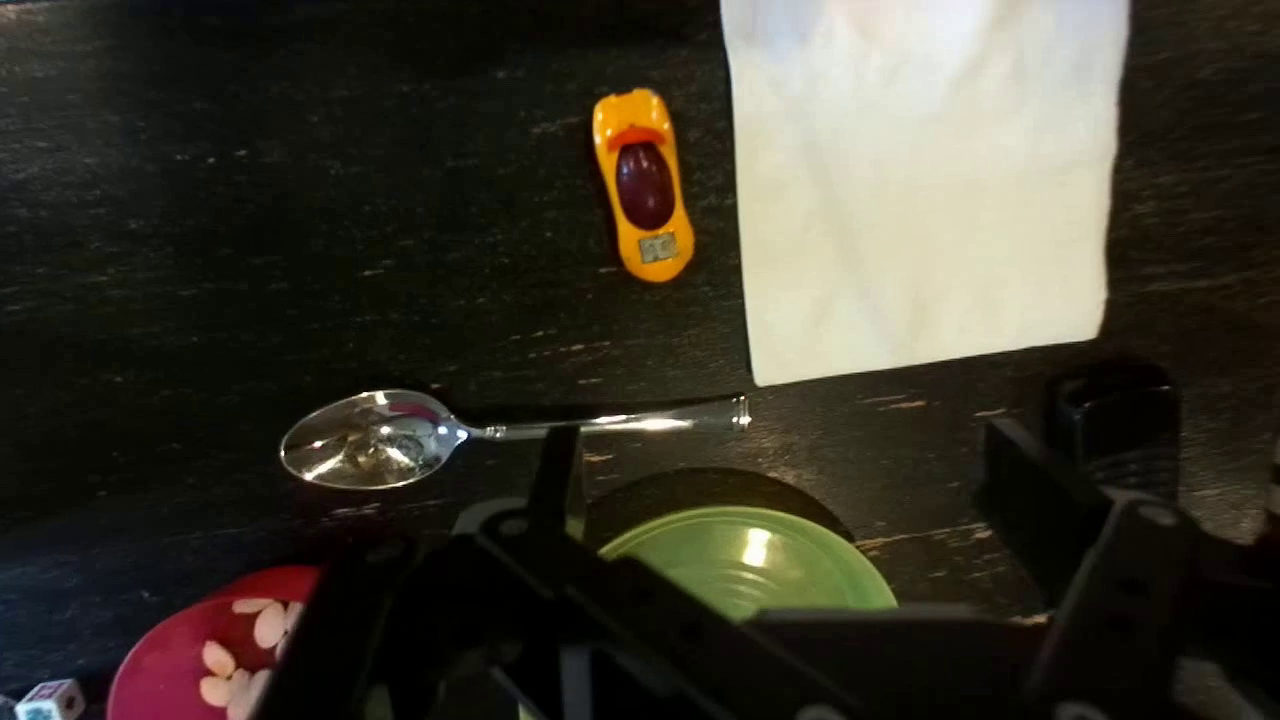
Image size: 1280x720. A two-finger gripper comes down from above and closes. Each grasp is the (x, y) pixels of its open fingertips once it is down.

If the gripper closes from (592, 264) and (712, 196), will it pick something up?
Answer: Yes

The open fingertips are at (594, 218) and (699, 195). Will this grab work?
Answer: Yes

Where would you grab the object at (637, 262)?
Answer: [[582, 204], [705, 175]]

